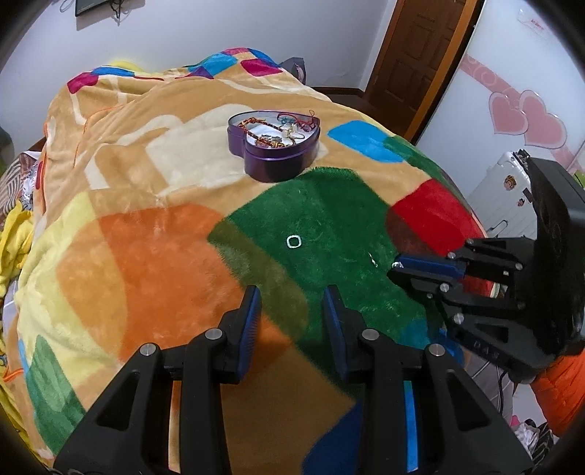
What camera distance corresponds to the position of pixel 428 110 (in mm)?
883

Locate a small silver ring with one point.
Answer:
[293,241]

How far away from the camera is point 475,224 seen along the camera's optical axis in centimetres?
22.2

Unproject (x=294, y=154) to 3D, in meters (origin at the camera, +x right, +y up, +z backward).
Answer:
(0.002, 0.071, -0.188)

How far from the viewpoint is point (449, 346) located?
0.412 feet

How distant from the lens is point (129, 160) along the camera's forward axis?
0.625 ft

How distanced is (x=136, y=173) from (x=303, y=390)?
0.239 m

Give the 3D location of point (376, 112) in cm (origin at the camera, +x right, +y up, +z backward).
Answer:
(77.5, 114.1, -175.6)

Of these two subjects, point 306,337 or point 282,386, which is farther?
point 306,337

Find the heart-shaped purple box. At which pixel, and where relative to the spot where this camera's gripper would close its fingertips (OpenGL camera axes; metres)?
(273, 144), offset (-0.017, 0.117, -0.061)

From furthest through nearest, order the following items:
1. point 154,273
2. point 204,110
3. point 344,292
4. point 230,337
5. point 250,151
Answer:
point 204,110 → point 250,151 → point 344,292 → point 154,273 → point 230,337

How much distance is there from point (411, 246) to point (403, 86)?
1982 millimetres

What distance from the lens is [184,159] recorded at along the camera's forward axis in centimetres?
20.9

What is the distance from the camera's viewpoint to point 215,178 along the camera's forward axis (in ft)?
0.637

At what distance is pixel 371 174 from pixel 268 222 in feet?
0.378

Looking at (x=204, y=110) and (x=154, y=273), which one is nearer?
(x=154, y=273)

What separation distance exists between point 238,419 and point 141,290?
0.276 ft

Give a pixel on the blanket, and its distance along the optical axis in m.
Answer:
[153,256], 0.115 m

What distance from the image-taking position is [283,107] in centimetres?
29.8

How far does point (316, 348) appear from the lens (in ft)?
0.383
